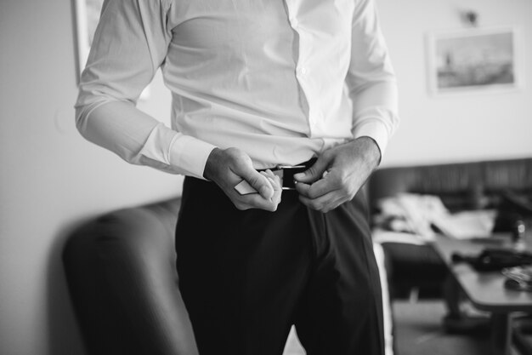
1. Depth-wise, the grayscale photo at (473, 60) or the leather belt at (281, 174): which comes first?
leather belt
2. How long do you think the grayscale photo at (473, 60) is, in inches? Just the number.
17.9
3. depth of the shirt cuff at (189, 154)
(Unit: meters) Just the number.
1.091
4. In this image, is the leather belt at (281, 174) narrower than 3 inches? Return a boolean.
True
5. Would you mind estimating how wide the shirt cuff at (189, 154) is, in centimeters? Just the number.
6.1
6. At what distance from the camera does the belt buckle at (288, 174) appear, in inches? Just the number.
43.8
